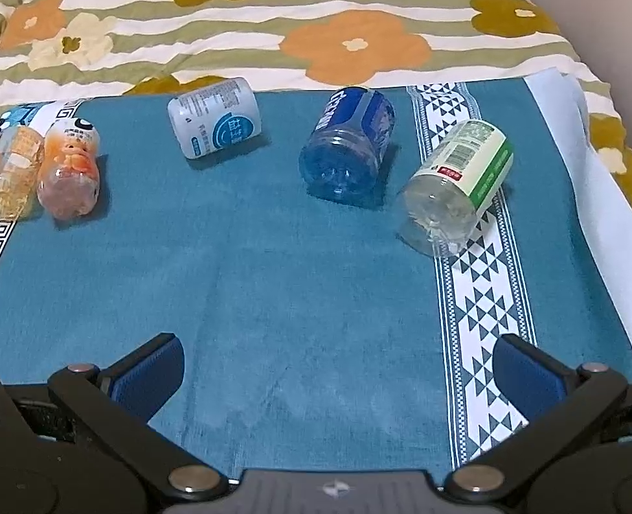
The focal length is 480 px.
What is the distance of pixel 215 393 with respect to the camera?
318mm

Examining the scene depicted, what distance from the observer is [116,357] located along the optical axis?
1.099 ft

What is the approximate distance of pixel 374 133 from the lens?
1.257 feet

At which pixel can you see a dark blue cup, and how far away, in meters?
(348, 143), 0.366 meters

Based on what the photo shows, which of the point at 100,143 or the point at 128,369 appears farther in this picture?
the point at 100,143

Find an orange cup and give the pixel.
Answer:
[70, 172]

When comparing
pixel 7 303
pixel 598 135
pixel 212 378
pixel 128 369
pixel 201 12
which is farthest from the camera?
pixel 201 12

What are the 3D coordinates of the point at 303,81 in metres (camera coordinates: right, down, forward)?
(-0.024, -0.315, 0.834)

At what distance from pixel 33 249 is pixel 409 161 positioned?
1.191ft

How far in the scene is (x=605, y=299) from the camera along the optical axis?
317 mm

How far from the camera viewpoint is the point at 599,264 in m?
0.31

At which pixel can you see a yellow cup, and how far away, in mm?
(11, 175), 384 mm

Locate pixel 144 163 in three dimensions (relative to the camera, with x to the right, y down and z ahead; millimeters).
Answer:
(-171, -91, 453)

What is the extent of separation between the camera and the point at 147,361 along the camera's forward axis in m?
0.11

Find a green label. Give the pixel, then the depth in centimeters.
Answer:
(457, 185), 33.6 centimeters

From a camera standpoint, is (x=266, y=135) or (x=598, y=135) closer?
(x=266, y=135)

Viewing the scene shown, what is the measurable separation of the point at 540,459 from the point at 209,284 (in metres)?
0.33

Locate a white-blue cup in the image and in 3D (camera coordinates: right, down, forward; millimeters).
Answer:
[214, 118], at (-91, -122, 414)

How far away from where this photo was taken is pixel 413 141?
1.493ft

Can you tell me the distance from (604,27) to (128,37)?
45.21 inches

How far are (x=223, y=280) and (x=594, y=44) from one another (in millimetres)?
1111

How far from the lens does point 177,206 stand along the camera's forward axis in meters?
0.42
